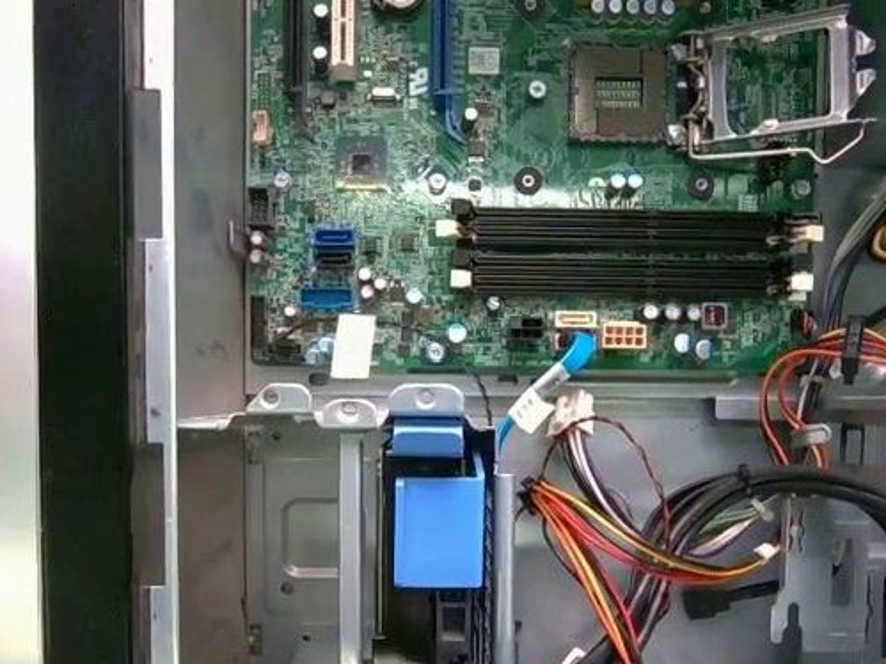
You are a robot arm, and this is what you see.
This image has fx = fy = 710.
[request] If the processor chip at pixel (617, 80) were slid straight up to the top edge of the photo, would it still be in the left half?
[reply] No
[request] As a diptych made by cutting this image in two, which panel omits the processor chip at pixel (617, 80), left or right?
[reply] Left
